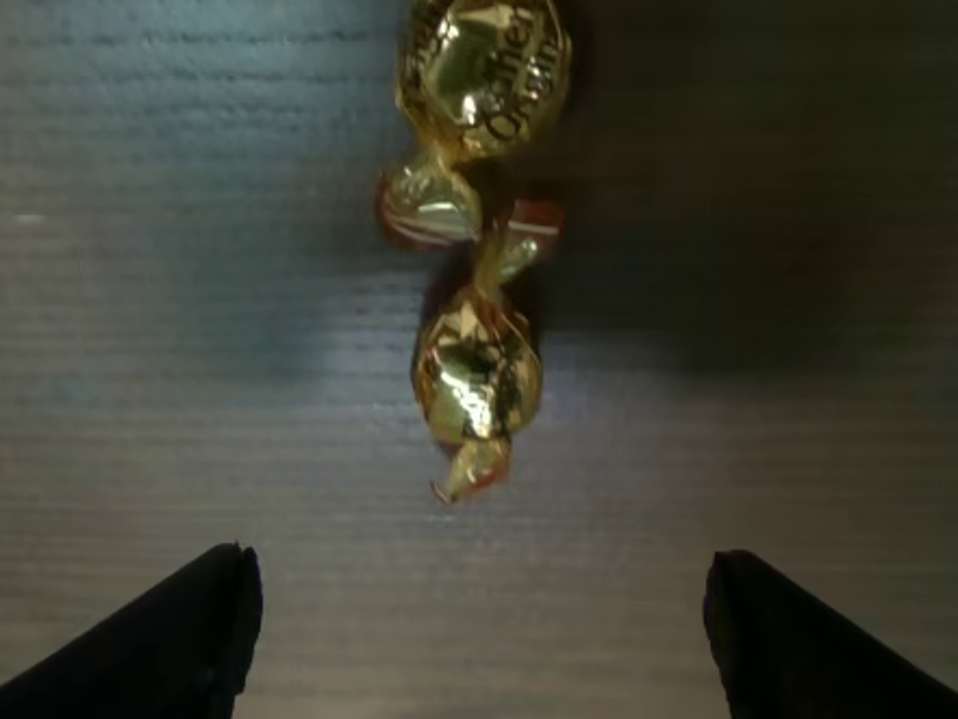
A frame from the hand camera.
(1) The gripper tips — how far from the gold foil candy @ (479, 372)? Give it in centimetres. Reply in plain English.
Solution: Distance from the fingertips to the gold foil candy @ (479, 372): 2.7 cm.
